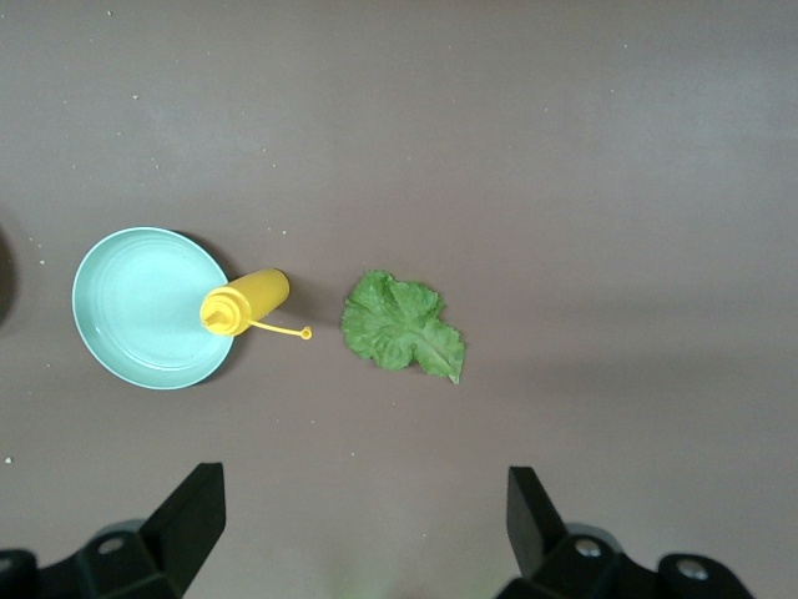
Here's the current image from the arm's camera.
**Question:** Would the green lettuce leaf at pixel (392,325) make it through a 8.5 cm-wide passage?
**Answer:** No

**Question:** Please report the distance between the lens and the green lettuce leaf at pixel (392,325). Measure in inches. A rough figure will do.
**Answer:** 23 in

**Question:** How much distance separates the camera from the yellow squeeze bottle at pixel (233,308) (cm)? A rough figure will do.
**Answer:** 44 cm

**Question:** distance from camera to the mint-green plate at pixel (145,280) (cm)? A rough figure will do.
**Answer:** 58 cm

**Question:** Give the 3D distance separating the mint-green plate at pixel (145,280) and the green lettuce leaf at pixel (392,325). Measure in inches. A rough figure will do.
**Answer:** 12 in

